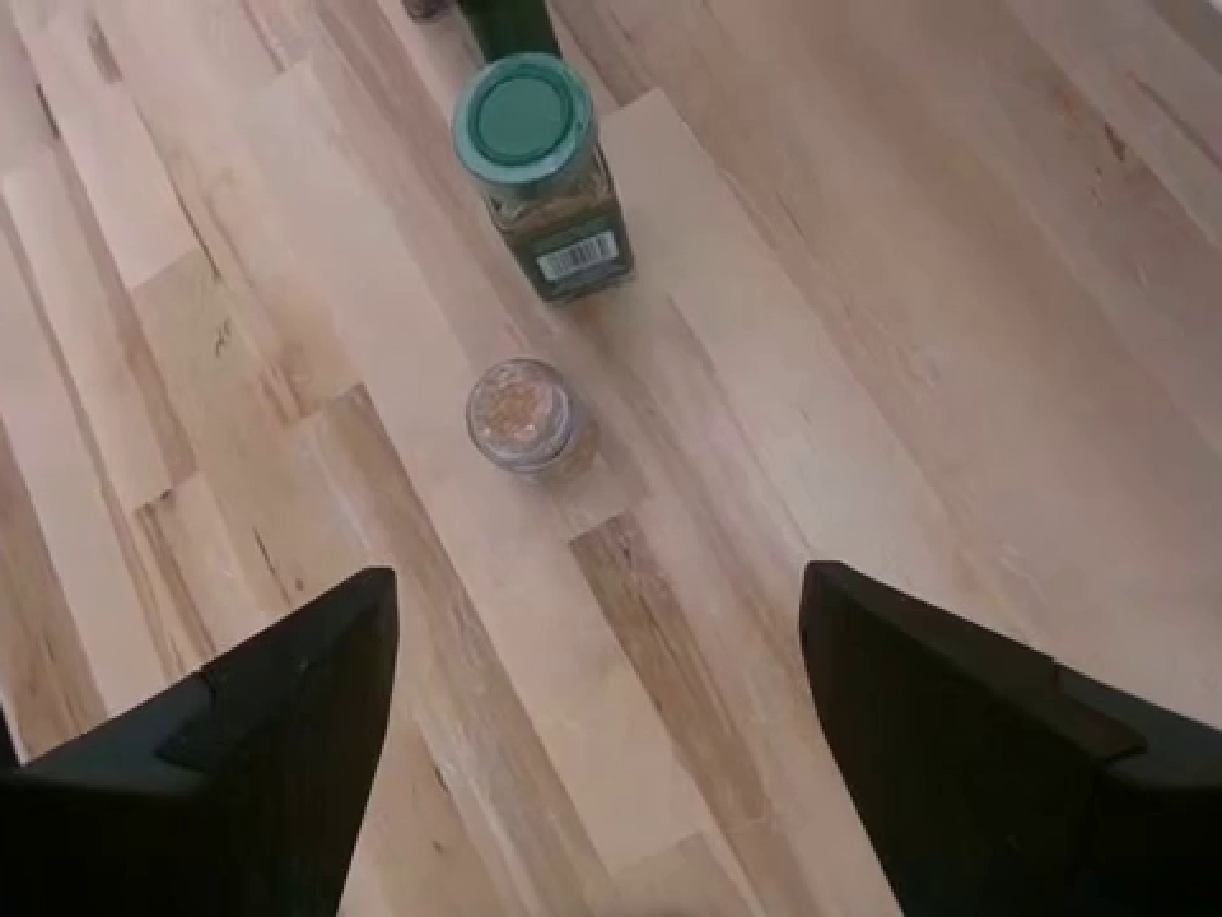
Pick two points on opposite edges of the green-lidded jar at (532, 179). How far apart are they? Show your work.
Physical size ≈ 4.1 cm
Opposite edges: (484, 192), (604, 160)
Size in the image = √((604 − 484)² + (192 − 160)²) = 124 px
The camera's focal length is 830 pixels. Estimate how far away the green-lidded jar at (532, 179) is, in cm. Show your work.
Distance = focal length × physical size ÷ size in the image = 830 × 4.1 ÷ 124 = 27.4 cm
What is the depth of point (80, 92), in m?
0.441
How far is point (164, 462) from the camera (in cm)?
39.2
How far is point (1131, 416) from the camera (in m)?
0.301
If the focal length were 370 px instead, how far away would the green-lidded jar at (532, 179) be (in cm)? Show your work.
Distance = focal length × physical size ÷ size in the image = 370 × 4.1 ÷ 124 = 12.2 cm
